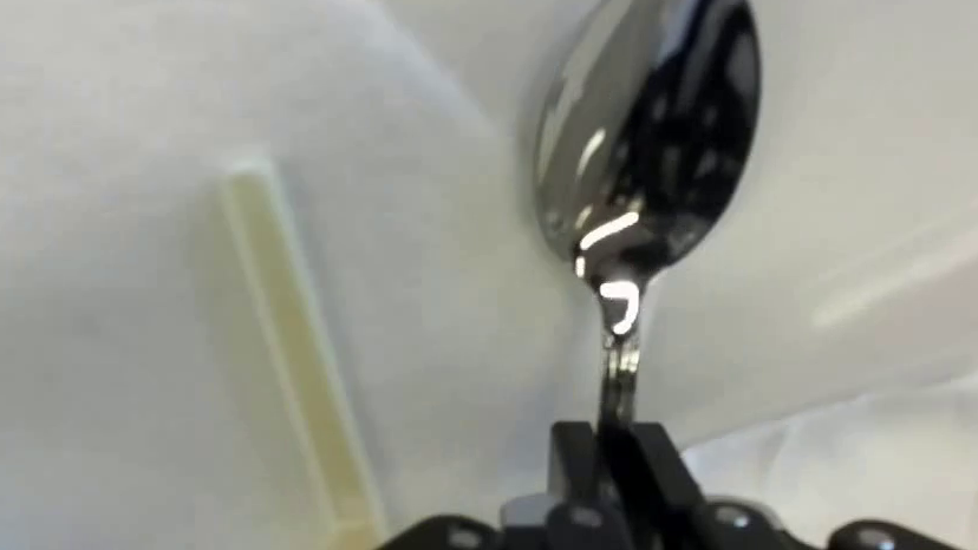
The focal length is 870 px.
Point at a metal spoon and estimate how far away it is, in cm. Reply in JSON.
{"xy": [647, 122], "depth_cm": 13.5}
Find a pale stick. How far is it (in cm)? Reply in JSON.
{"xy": [299, 345], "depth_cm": 16.0}
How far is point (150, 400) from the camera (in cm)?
16.3
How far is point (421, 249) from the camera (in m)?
0.152
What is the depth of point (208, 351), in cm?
15.7
